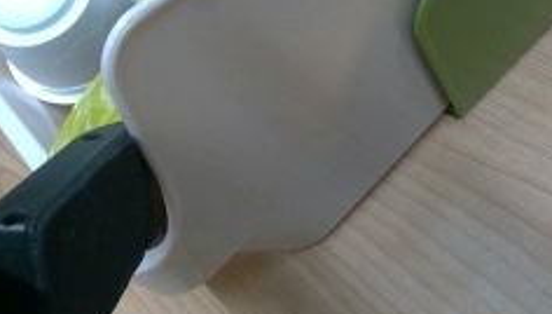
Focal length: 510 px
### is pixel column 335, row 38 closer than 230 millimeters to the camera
Yes.

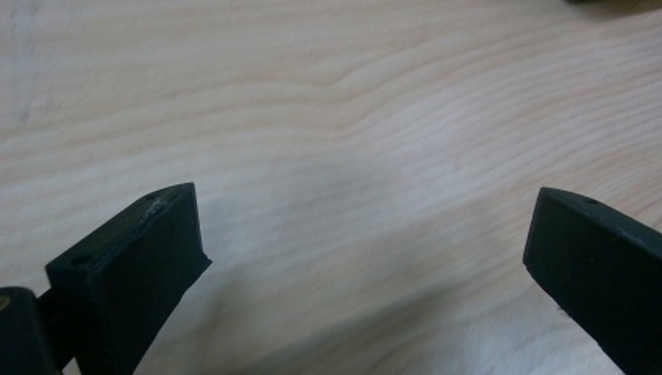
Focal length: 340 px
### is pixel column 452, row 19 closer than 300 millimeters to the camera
Yes.

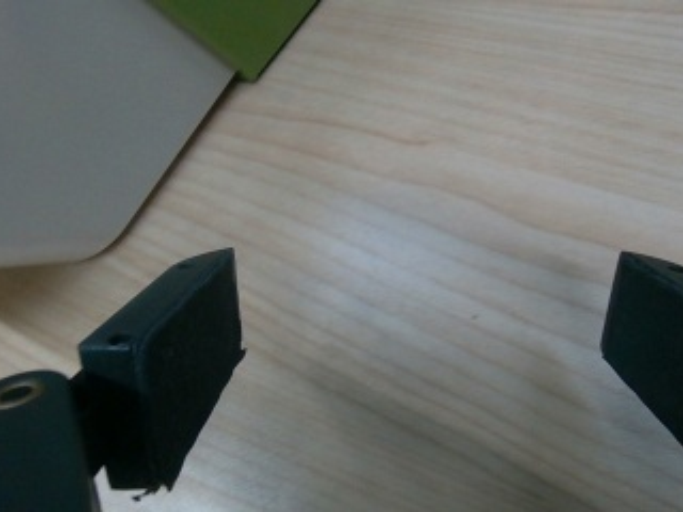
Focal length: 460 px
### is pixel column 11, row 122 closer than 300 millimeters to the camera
Yes.

